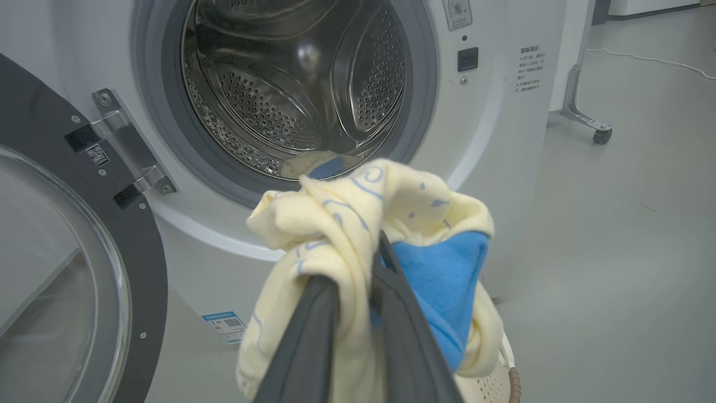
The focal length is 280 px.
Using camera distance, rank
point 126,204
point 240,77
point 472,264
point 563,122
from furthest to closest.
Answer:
point 563,122 > point 240,77 > point 126,204 > point 472,264

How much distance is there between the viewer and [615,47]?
6.036 ft

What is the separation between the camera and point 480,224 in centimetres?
12.0

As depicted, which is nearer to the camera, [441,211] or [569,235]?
[441,211]

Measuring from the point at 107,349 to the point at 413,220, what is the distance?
31.1 cm

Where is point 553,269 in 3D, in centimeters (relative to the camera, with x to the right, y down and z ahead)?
(44.0, 16.6, 60.1)

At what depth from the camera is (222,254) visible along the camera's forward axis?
0.42 metres

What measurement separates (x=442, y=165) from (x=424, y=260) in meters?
0.29

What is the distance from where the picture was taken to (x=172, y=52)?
0.30 meters

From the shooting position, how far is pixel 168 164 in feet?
1.14

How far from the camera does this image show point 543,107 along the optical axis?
325 mm

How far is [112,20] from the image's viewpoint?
9.97 inches

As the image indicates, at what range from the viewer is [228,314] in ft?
1.68

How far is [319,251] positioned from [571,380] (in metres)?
0.57

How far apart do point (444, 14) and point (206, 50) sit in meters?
0.31

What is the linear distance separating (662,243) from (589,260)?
0.19 metres

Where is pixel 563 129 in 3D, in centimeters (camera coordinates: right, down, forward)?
(84.9, -27.4, 110.2)

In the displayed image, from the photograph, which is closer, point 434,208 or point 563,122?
point 434,208

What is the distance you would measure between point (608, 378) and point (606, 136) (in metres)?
0.88

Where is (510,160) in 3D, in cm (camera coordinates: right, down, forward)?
(20.7, -4.6, 36.6)

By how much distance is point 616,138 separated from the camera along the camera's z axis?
0.97 m

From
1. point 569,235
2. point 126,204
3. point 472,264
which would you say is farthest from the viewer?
point 569,235
